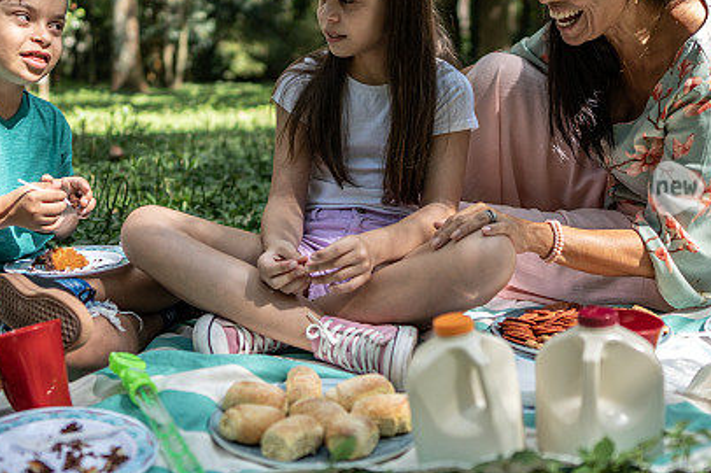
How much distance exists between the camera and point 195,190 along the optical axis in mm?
5831

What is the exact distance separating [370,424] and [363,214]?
3.97ft

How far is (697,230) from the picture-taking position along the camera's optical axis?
3.18 metres

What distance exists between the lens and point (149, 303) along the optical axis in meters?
3.35

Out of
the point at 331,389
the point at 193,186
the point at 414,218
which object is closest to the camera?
the point at 331,389

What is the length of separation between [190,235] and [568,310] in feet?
4.12

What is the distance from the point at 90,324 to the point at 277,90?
1.12 meters

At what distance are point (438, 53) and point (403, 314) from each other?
0.98m

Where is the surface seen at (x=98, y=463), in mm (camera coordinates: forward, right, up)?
(2237, -573, -505)

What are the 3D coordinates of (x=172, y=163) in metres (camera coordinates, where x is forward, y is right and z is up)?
(6.84, -1.26, 0.50)

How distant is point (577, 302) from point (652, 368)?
140 cm

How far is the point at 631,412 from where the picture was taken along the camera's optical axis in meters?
2.19

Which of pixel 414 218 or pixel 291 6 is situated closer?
pixel 414 218

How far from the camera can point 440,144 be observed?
3.35 meters

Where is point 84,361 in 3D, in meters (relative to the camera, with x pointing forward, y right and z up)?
(2.91, -0.79, -0.36)

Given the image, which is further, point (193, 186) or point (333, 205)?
point (193, 186)

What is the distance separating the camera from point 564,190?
12.7 ft

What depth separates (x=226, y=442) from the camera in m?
2.37

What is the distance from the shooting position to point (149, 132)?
917 cm

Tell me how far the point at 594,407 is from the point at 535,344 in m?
0.84

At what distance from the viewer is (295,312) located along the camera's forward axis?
305 centimetres

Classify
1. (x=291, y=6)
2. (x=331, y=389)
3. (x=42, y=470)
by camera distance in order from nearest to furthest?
(x=42, y=470), (x=331, y=389), (x=291, y=6)

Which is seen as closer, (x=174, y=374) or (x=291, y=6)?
(x=174, y=374)
